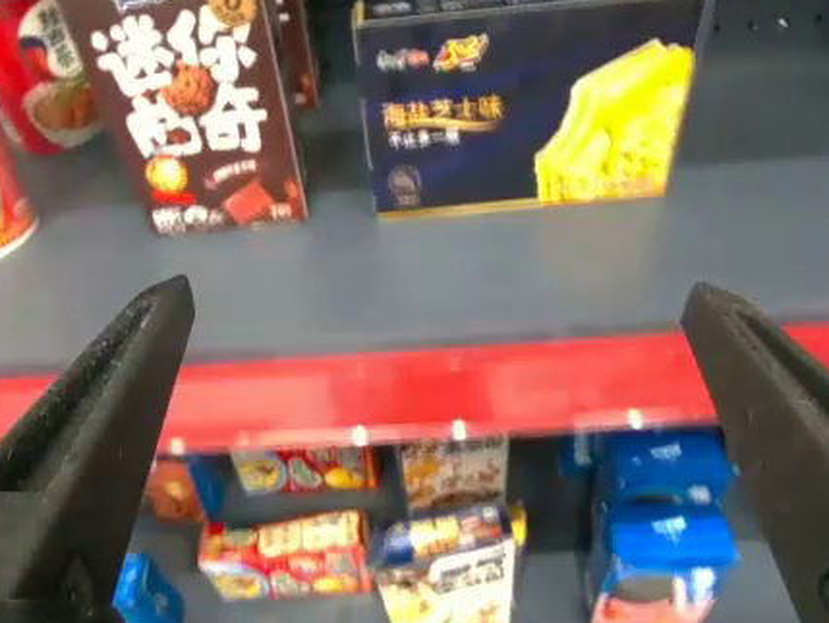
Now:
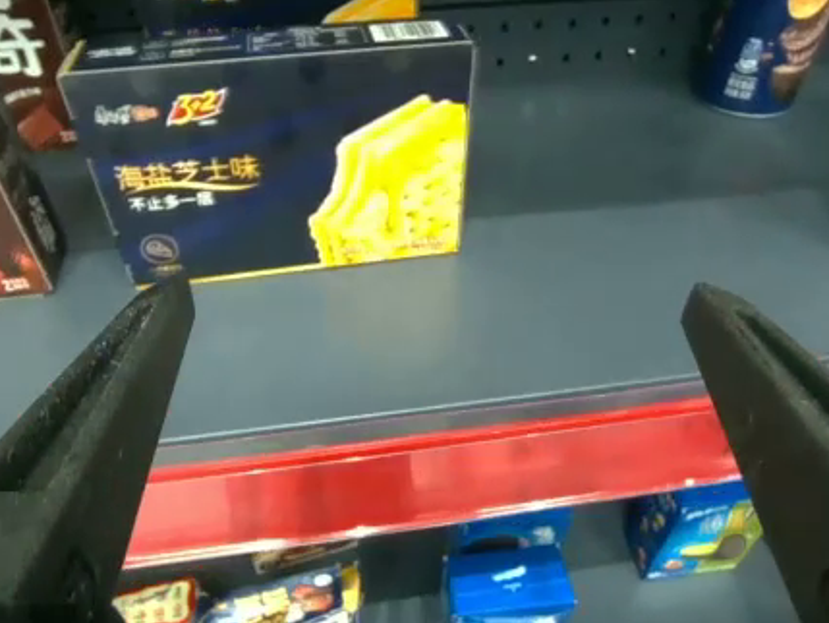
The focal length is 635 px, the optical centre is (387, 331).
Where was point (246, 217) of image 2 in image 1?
[482, 153]
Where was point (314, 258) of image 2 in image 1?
[532, 193]
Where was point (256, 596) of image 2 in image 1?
[429, 522]
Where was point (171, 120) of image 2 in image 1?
[437, 62]
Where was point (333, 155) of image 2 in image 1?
[567, 96]
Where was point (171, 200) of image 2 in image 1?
[423, 134]
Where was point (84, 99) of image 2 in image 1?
[370, 45]
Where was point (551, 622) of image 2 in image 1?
[709, 574]
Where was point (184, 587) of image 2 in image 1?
[353, 516]
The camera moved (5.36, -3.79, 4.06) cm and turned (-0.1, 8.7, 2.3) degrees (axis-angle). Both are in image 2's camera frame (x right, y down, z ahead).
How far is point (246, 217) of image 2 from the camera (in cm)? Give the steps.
Match in image 1: (482, 153)
Lens distortion: small
Corrected for the turn = (482, 153) rotated by (0.1, -8.7, -2.3) degrees = (378, 152)
Disparity in x = 378 − 246 = 132 px
Pixels from centre = 378 − 387 = -9 px
Depth = (focal length × move right − pixels from centre × move ahead) / disparity = (635 × 5.36 − (-9) × 4.06) / 132 = (3403.6 − (-36.54)) / 132 = 3440.14 / 132 = 26.1 cm
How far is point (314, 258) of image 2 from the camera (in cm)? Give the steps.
Match in image 1: (532, 193)
Lens distortion: small
Corrected for the turn = (532, 193) rotated by (0.1, -8.7, -2.3) degrees = (428, 191)
Disparity in x = 428 − 314 = 114 px
Pixels from centre = 428 − 387 = 41 px
Depth = (focal length × move right − pixels from centre × move ahead) / disparity = (635 × 5.36 − 41 × 4.06) / 114 = (3403.6 − 166.46) / 114 = 3237.14 / 114 = 28.4 cm
